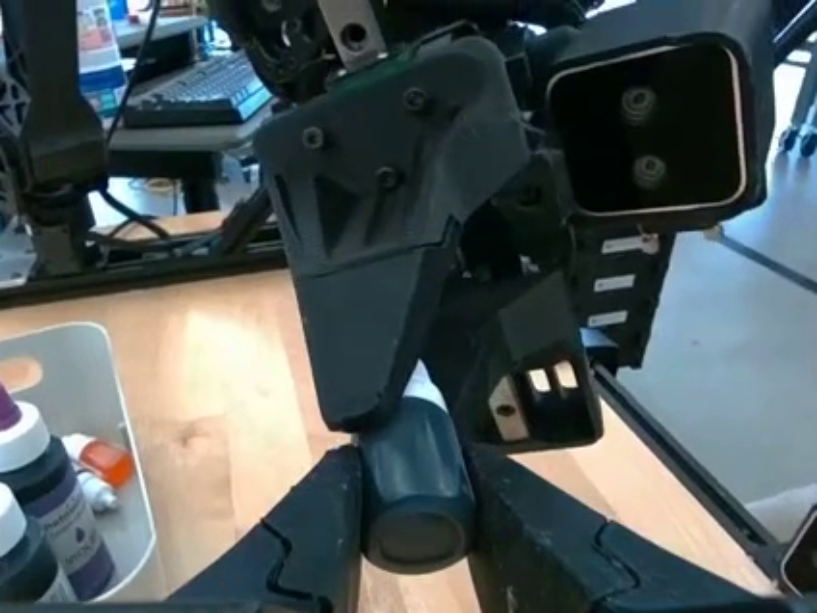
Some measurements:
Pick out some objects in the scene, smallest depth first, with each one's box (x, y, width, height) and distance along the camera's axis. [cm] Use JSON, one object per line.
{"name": "paint bottle", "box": [355, 362, 121, 212], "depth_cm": 9.1}
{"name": "orange glue tube", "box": [62, 434, 73, 56], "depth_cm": 33.8}

